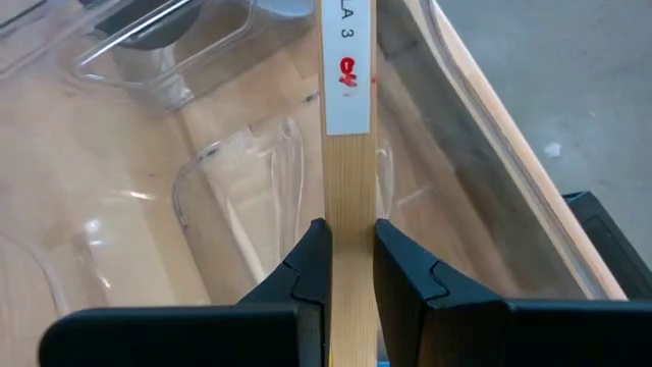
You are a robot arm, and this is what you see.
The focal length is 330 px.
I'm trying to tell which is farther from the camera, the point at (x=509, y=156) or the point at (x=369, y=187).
the point at (x=509, y=156)

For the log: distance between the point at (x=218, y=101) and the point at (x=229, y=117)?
14 mm

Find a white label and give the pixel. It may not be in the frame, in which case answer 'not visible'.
(x=346, y=70)

